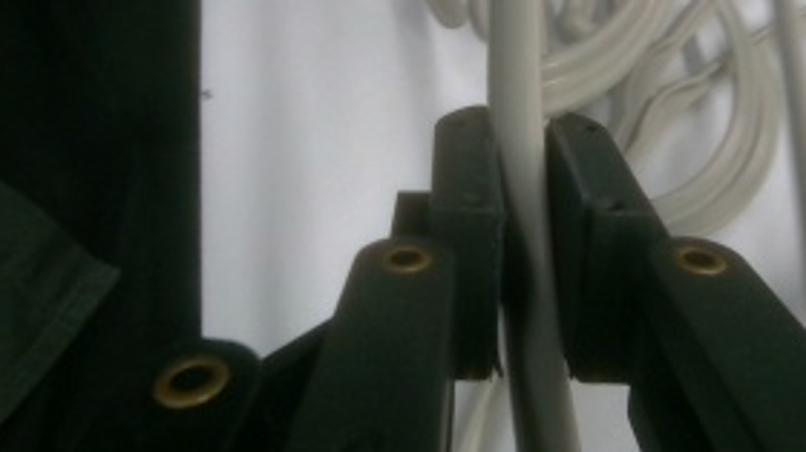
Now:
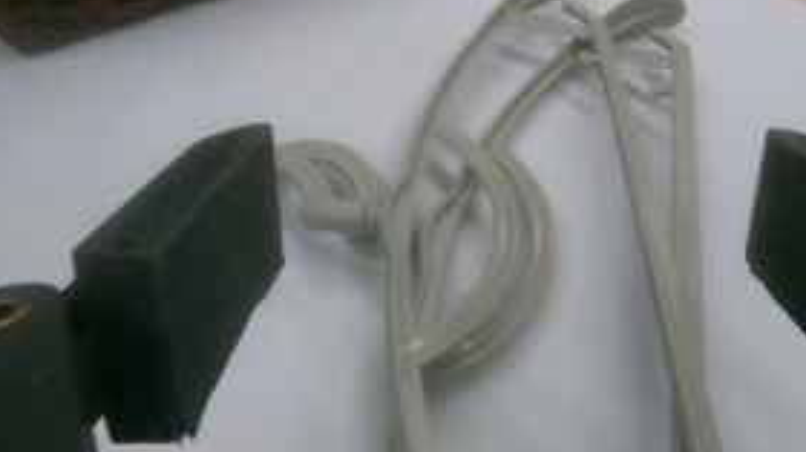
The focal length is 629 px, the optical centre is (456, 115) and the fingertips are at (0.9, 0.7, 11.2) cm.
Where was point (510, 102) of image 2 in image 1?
[804, 9]
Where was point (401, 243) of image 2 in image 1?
[636, 105]
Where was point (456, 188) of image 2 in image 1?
[702, 75]
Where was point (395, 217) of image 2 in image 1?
[642, 79]
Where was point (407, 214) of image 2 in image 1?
[651, 80]
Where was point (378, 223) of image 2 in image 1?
[629, 72]
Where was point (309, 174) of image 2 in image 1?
out of view
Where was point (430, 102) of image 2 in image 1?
out of view
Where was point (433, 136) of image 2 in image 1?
[714, 9]
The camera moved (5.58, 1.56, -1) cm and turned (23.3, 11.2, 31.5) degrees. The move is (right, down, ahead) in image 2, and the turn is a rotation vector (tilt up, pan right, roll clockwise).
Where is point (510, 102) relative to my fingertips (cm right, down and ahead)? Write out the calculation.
Match in image 1: (804, 9)
Lens distortion: small
With the camera's turn undone = (804, 9) rotated by (-23.3, -11.2, -31.5) degrees = (625, 135)
Parallax in x = 625 - 510 = 115 px
Pixels from centre = 625 - 456 = 169 px
Depth = (focal length · move right - pixels from centre · move ahead) / parallax = (629 · 5.58 - 169 · (-1)) / 115 = (3509.82 - (-169)) / 115 = 3678.82 / 115 = 32.0 cm
Right of the camera = (x - centre x) · depth / focal length = (510 - 456) · 32.0 / 629 = 2.7 cm
Down from the camera = (y - centre y) · depth / focal length = (102 - 115) · 32.0 / 629 = -0.7 cm
From the fingertips = (right, down, depth) - fingertips = (2.7, -0.7, 32.0) - (0.9, 0.7, 11.2) = (1.8, -1.4, 20.8) cm
If I closed now, would that point be between the fingertips? no
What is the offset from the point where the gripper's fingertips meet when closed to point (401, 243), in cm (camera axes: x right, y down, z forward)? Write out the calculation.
Match in image 1: (636, 105)
Lens distortion: small
With the camera's turn undone = (636, 105) rotated by (-23.3, -11.2, -31.5) degrees = (557, 292)
Parallax in x = 557 - 401 = 156 px
Pixels from centre = 557 - 456 = 101 px
Depth = (focal length · move right - pixels from centre · move ahead) / parallax = (629 · 5.58 - 101 · (-1)) / 156 = (3509.82 - (-101)) / 156 = 3610.82 / 156 = 23.1 cm
Right of the camera = (x - centre x) · depth / focal length = (401 - 456) · 23.1 / 629 = -2.0 cm
Down from the camera = (y - centre y) · depth / focal length = (243 - 115) · 23.1 / 629 = 4.7 cm
From the fingertips = (right, down, depth) - fingertips = (-2.0, 4.7, 23.1) - (0.9, 0.7, 11.2) = (-2.9, 4.0, 11.9) cm
If I closed now, would that point be between the fingertips? no
